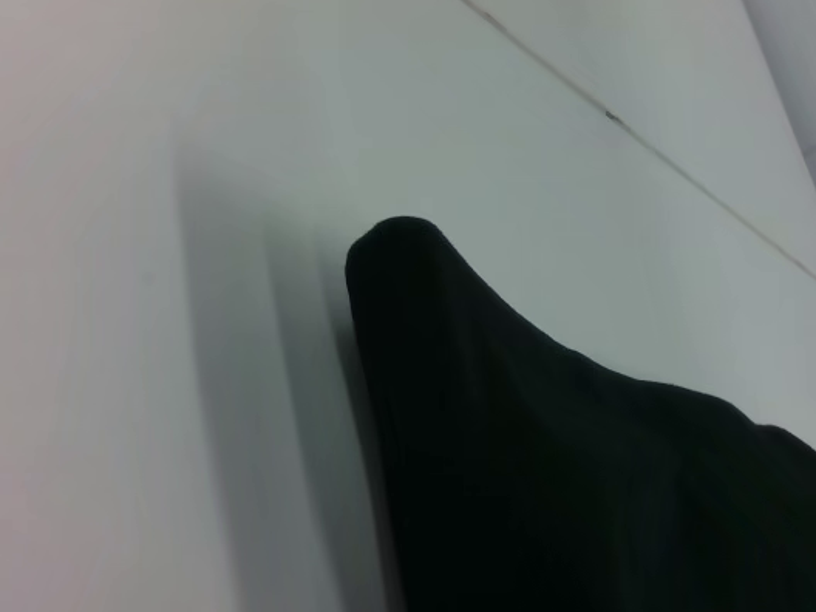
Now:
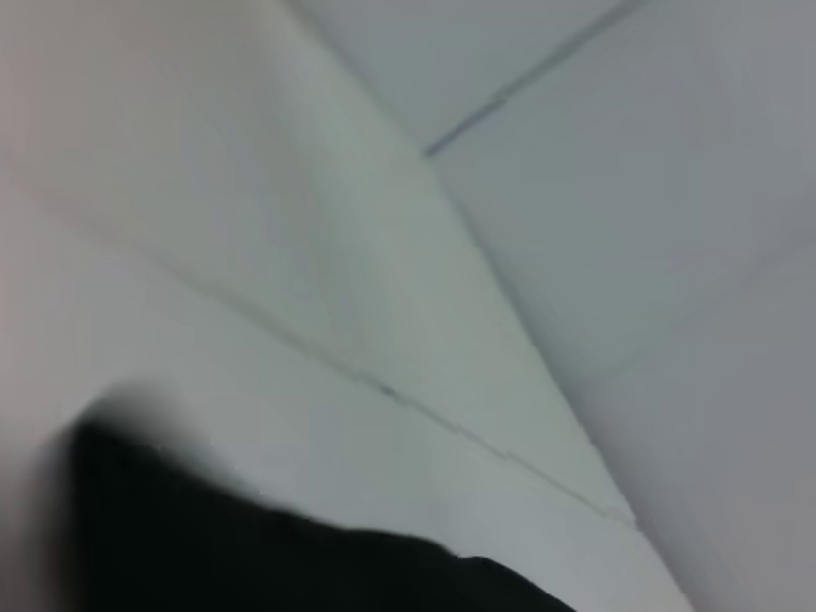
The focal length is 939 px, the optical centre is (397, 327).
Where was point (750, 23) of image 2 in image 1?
out of view
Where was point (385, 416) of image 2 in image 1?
[603, 149]
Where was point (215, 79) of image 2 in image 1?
out of view
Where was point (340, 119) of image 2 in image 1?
out of view
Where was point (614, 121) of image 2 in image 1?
out of view
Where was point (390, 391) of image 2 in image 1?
[612, 121]
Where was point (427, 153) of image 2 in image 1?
out of view
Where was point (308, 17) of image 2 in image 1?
out of view
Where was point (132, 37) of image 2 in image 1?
out of view
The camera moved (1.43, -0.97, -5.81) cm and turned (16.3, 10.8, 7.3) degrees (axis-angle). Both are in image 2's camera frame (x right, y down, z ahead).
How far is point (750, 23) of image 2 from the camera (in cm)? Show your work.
Same point in image 1: out of view, so can't triangulate
Depth by eye: about 95.9 cm
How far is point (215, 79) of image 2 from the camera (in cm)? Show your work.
Same point in image 1: out of view, so can't triangulate
Depth by eye: about 62.5 cm
